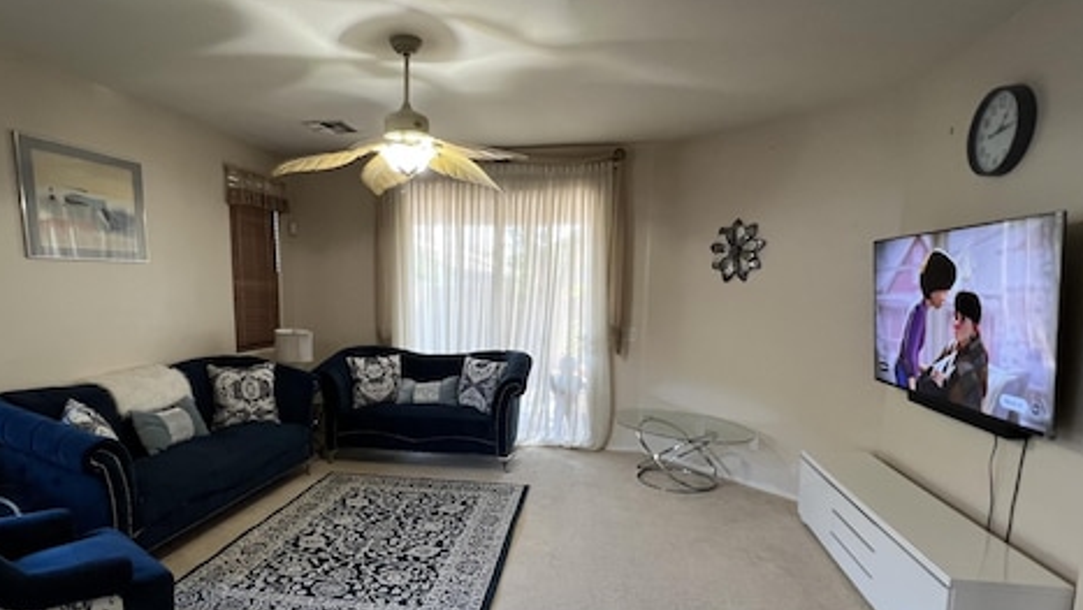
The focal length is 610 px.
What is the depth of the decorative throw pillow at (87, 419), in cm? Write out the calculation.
Edge pixels: (63, 411), (119, 438)
Physical span: about 31.2 cm
Span in pixels = sqrt((119 - 63)^2 + (438 - 411)^2) = 62 px
Distance from the camera = focal length * physical span / span in pixels = 610 * 31.2 / 62 = 307.0 cm
